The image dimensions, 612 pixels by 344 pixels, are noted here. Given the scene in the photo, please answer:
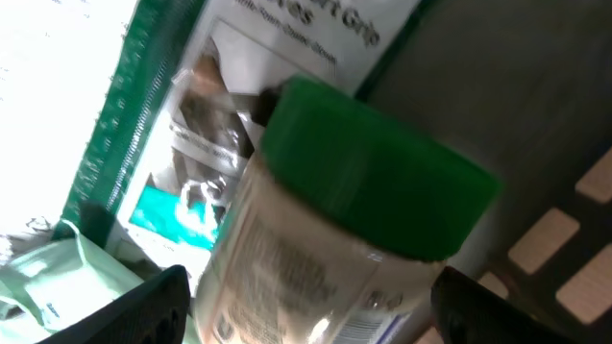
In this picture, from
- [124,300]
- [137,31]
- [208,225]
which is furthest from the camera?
[208,225]

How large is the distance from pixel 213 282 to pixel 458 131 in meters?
0.102

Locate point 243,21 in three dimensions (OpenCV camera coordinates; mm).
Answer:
(-20, -49, 101)

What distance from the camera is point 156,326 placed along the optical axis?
0.257 ft

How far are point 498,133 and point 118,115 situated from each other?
0.465 ft

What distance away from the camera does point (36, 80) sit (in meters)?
0.106

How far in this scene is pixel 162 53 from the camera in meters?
0.104

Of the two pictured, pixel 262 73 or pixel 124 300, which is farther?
pixel 262 73

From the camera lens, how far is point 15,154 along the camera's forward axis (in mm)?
115

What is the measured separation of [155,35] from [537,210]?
0.515ft

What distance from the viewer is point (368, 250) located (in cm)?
7.3

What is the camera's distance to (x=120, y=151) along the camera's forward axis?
0.116 meters

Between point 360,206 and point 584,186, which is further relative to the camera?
point 584,186

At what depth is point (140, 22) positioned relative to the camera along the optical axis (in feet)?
0.331

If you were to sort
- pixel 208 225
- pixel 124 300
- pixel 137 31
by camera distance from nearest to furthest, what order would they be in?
pixel 124 300 < pixel 137 31 < pixel 208 225

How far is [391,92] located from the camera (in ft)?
0.373

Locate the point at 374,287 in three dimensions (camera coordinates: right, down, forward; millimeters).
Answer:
(17, 28, 76)

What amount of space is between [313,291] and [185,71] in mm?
82

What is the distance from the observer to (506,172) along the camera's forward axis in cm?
12.4

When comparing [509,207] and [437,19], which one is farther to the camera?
[509,207]

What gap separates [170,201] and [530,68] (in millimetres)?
145

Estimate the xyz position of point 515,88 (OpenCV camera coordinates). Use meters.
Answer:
(0.078, -0.031, 0.115)

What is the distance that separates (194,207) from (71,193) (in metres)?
0.047
